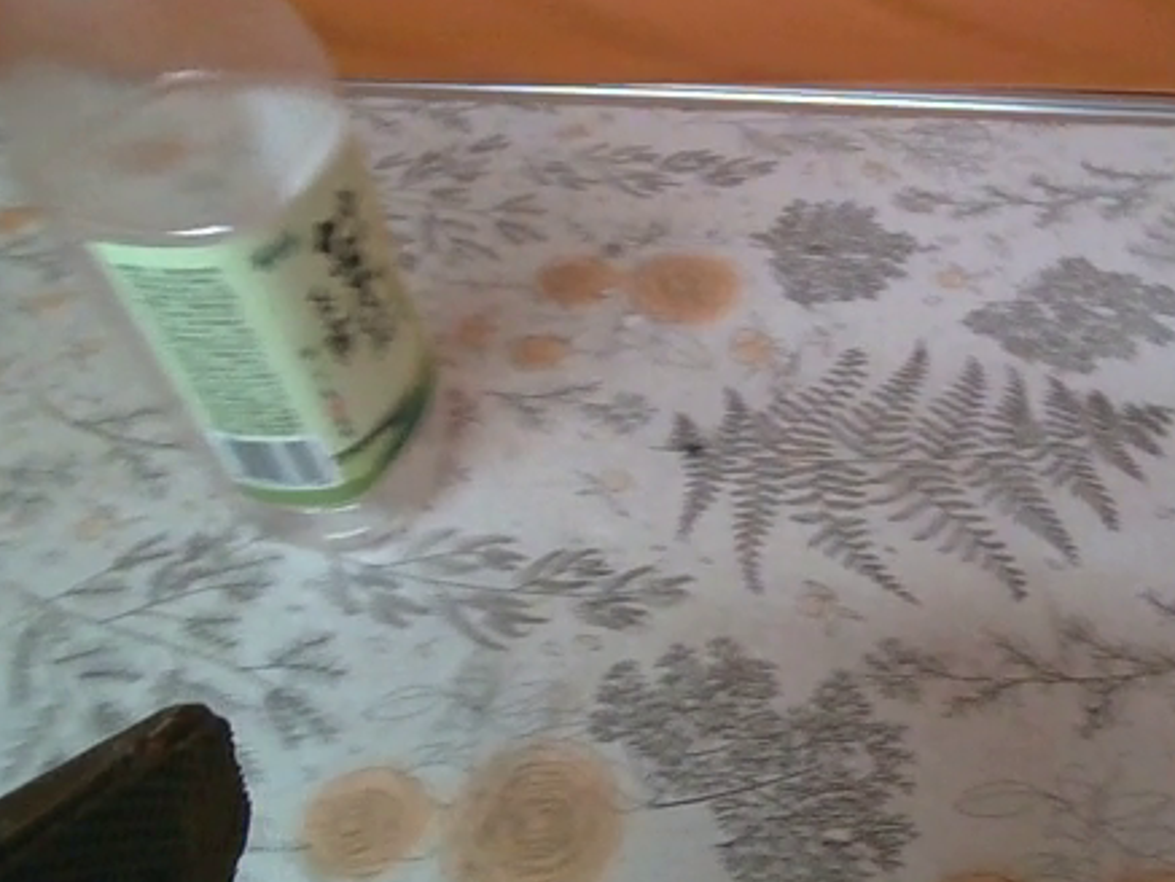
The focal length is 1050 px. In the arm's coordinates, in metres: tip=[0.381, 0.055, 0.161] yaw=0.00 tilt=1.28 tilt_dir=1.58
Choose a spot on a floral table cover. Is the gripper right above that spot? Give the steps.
Floral table cover: at (910, 466)
Spot straight below the gripper: below the picture
Offset right in the picture ≈ 0.049 m
Offset up in the picture ≈ 0.166 m
Picture right, in the arm's axes = (cos(yaw), sin(yaw)) = (cos(0.00), sin(0.00)) = (1.000, 0.000)
Picture up, in the arm's axes = (-sin(yaw), cos(yaw)) = (0.000, 1.000)
Move = offset right * picture right + offset up * picture up = 0.049 * (1.000, 0.000) + 0.166 * (0.000, 1.000) = (0.049, 0.166) m
Target = tip + move = (0.381, 0.055) + (0.049, 0.166) = (0.430, 0.221) m
Distance to move = sqrt(0.049^2 + 0.166^2) = 0.173 m
Lined up (within 0.02 m)? 0.173 >= 0.02, so no
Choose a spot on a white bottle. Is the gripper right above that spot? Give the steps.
White bottle: at (186, 149)
Spot straight below the gripper: below the picture
Offset right in the picture ≈ -0.110 m
Offset up in the picture ≈ 0.139 m
Picture right, in the arm's axes = (cos(yaw), sin(yaw)) = (cos(0.00), sin(0.00)) = (1.000, 0.000)
Picture up, in the arm's axes = (-sin(yaw), cos(yaw)) = (0.000, 1.000)
Move = offset right * picture right + offset up * picture up = -0.110 * (1.000, 0.000) + 0.139 * (0.000, 1.000) = (-0.110, 0.139) m
Target = tip + move = (0.381, 0.055) + (-0.110, 0.139) = (0.271, 0.194) m
Distance to move = sqrt((-0.110)^2 + 0.139^2) = 0.177 m
Lined up (within 0.02 m)? 0.177 >= 0.02, so no
